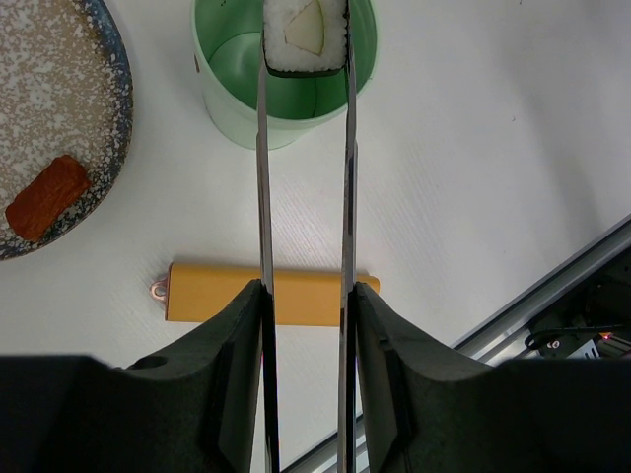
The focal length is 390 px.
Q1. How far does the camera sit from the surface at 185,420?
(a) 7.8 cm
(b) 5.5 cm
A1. b

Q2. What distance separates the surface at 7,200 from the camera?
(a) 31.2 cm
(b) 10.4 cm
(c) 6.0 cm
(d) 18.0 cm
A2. a

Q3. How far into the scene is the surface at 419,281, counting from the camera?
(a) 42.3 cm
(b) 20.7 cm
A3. a

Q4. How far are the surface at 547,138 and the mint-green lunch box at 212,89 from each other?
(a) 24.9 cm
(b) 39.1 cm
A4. b

